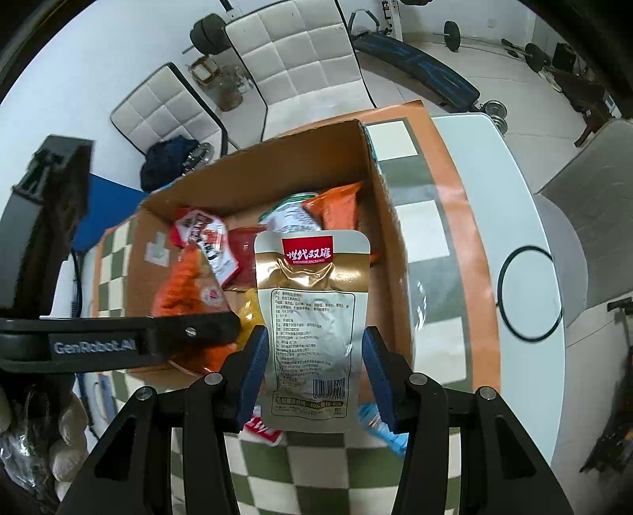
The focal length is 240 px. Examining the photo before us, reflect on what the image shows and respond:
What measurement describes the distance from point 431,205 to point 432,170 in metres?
0.052

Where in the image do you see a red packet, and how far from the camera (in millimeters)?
[263, 432], 257 millimeters

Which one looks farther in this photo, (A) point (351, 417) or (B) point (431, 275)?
(B) point (431, 275)

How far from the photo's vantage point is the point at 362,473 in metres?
0.222

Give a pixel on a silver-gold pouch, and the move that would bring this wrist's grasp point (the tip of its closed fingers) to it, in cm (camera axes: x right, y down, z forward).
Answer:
[313, 317], offset (-0.2, -1.2, -0.6)

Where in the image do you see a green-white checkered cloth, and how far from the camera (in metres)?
(317,475), 0.235 metres

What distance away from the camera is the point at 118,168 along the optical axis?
2.273 feet

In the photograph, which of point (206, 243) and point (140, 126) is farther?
point (140, 126)

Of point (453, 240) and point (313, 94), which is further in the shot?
point (313, 94)

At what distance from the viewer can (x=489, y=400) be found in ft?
0.187

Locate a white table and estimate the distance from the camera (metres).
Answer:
(514,198), 0.237 metres

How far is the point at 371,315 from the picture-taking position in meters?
0.254

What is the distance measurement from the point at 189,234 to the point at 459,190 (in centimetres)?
39.0

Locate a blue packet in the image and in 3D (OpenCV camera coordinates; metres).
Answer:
[380,432], at (0.072, 0.179, 0.218)

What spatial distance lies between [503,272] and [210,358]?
310mm

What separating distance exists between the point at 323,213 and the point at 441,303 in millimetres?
164

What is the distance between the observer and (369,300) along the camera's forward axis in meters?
0.259

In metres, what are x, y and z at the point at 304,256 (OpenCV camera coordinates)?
(-0.005, -0.006, 0.125)

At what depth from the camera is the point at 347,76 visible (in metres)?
0.676

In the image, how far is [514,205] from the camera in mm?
236

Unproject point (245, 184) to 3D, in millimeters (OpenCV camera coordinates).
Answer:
(-85, -105, 282)

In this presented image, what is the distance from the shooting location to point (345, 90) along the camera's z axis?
702 mm
